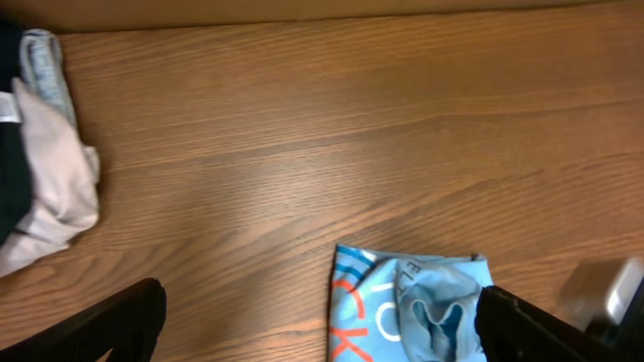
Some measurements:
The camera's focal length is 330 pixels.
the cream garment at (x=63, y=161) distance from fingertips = 29.1 centimetres
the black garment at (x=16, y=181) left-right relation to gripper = left
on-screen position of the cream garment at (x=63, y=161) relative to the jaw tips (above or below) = above
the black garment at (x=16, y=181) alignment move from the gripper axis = left 24.8 centimetres / down 4.3 centimetres
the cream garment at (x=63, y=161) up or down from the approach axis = down
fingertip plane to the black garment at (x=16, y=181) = 16.4 centimetres
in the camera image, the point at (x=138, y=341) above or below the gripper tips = below
